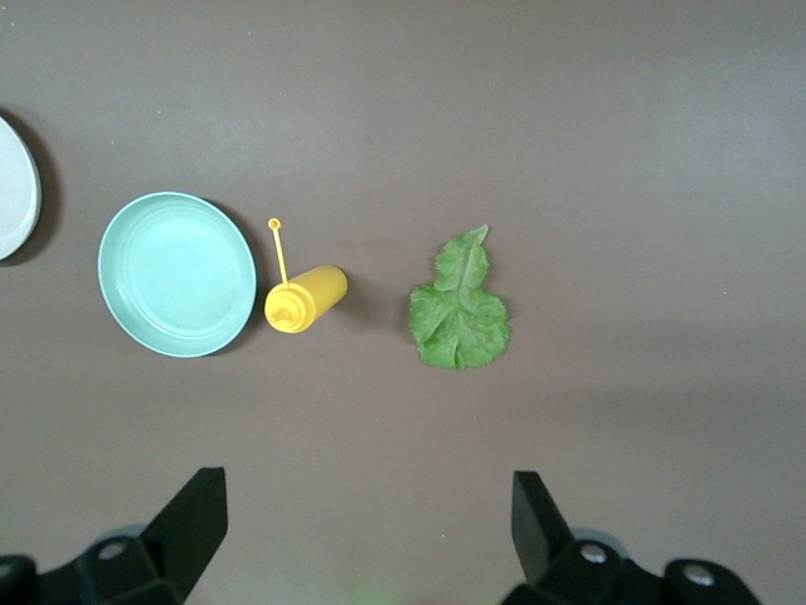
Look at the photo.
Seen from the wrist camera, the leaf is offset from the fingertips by 3.0 inches to the right.
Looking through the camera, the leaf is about 22.2 inches away.
